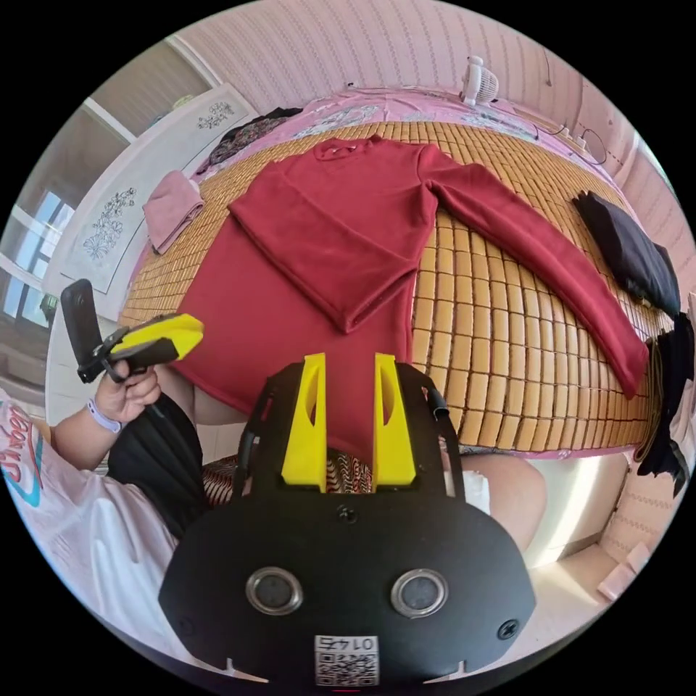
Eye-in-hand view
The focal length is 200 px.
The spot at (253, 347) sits 26.3cm from the camera.
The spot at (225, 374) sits 27.0cm from the camera.
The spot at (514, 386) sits 18.0cm from the camera.
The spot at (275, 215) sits 31.0cm from the camera.
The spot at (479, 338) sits 20.1cm from the camera.
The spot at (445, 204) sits 23.0cm from the camera.
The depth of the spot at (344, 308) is 23.6cm.
